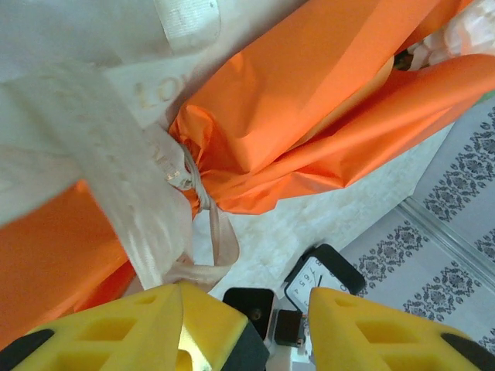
Prompt: how far is the hand from the orange paper seen at x=309, y=101 at the finger tips
[a] 9 cm
[b] 5 cm
Response: a

